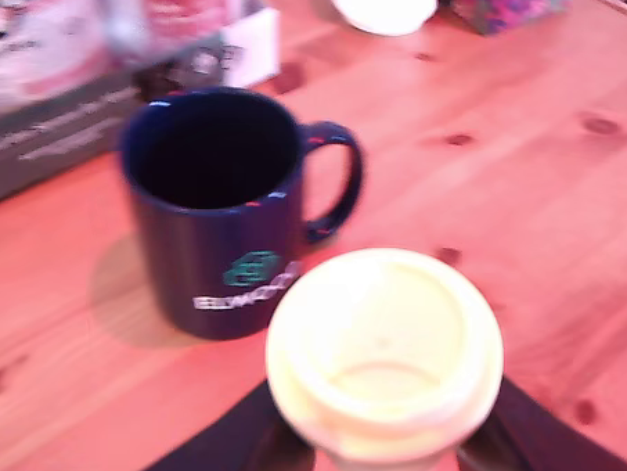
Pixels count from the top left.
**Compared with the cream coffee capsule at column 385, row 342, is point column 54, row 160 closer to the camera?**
No

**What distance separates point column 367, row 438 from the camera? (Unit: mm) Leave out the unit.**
87

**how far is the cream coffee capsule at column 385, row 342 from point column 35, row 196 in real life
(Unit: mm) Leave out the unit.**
336

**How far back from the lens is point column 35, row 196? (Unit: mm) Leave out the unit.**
380

